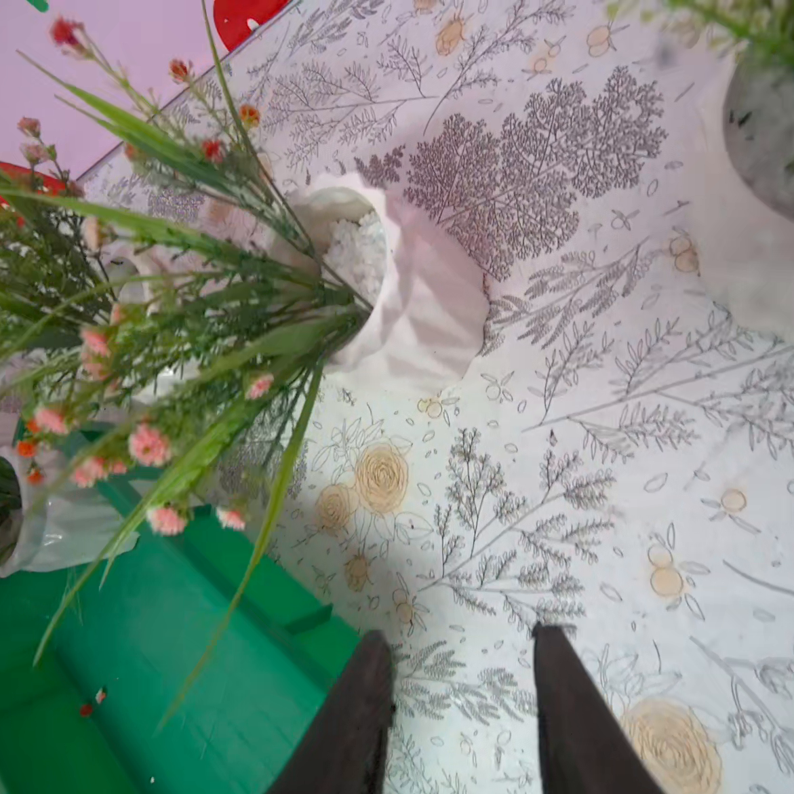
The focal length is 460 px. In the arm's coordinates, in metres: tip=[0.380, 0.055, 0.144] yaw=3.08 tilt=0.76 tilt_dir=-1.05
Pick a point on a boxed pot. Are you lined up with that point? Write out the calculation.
Boxed pot: pixel (55, 525)
Where the gripper would land if it went straight down: (593, 559)
Offset right in the image ≈ -0.358 m
Offset up in the image ≈ -0.001 m
Image right, in the arm's axes = (cos(yaw), sin(yaw)) = (cos(3.08), sin(3.08)) = (-0.998, 0.062)
Image up, in the arm's axes = (-sin(yaw), cos(yaw)) = (-0.062, -0.998)
Move = offset right × image right + offset up × image up = -0.358 × (-0.998, 0.062) + (-0.001) × (-0.062, -0.998) = (0.357, -0.021) m
New position = tip + move = (0.380, 0.055) + (0.357, -0.021) = (0.737, 0.034) m
Length of the move = √(0.357² + (-0.021)²) = 0.358 m
Lined up (within 0.02 m)? 0.358 ≥ 0.02, so no
